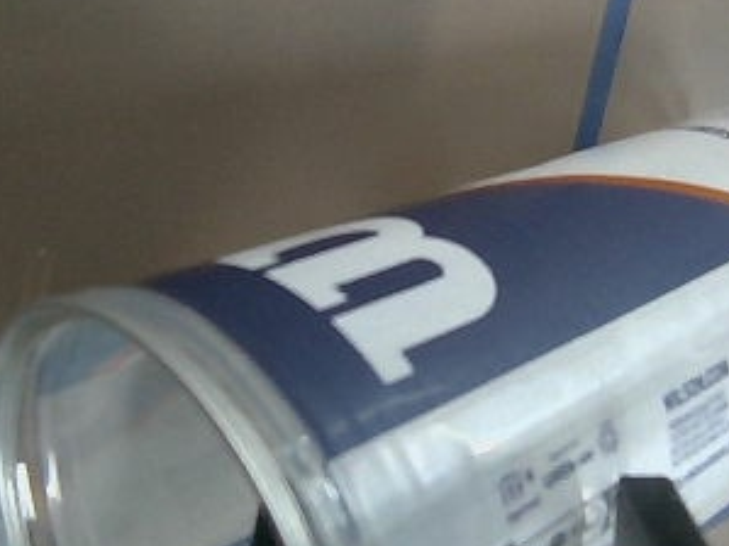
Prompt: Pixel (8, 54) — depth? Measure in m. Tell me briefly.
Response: Estimated at 0.153 metres.

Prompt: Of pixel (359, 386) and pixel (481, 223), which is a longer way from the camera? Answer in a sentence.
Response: I think pixel (481, 223).

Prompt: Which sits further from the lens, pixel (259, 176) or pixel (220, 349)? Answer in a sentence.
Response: Pixel (259, 176) is the more distant one.

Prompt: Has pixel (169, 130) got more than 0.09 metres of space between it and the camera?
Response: Yes

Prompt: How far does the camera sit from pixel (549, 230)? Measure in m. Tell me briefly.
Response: 0.175 metres or so.

